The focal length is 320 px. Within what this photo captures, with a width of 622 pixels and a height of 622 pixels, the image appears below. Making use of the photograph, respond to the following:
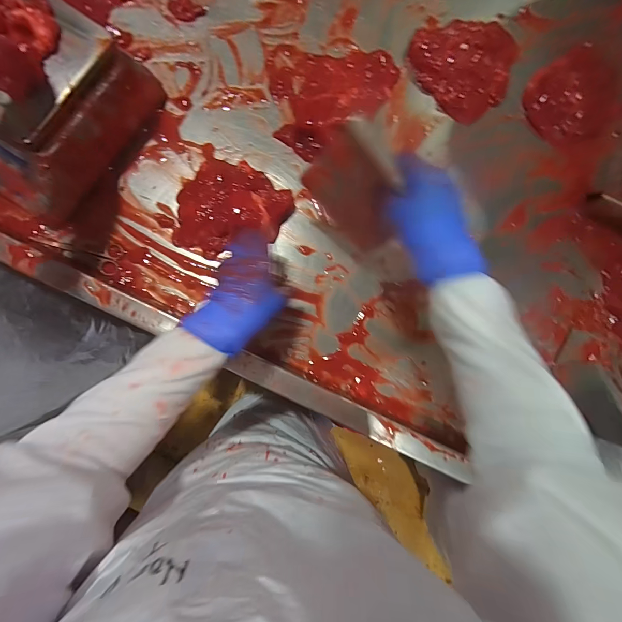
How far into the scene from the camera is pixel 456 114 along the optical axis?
57.1cm

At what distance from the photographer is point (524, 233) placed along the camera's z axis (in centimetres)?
56.5

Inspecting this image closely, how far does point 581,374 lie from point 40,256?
0.895 m

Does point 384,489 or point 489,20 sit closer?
point 489,20

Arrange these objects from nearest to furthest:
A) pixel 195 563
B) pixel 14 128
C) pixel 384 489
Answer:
1. pixel 195 563
2. pixel 14 128
3. pixel 384 489

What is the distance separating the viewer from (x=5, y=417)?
0.587 m

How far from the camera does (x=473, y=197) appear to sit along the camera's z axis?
1.886 ft

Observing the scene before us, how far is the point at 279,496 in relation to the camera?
0.248 meters

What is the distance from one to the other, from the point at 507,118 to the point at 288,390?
61.7cm

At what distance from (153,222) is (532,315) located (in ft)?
2.185

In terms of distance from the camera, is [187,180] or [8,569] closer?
[8,569]

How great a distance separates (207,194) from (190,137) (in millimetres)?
118

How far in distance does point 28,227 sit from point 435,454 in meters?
0.735

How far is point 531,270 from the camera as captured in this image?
0.566m

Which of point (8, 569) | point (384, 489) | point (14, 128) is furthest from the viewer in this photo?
point (384, 489)

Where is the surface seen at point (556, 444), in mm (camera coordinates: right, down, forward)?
(191, 104, 251)

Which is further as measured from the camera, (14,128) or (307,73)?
(307,73)

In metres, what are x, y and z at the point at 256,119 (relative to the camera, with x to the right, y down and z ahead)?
(-0.093, -0.331, 0.554)

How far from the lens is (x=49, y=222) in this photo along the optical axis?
0.498 meters

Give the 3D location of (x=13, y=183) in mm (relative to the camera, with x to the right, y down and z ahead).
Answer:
(-424, -181, 458)

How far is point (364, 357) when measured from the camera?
1.756 feet

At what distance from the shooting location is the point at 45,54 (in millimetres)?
400

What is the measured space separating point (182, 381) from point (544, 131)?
2.450 feet
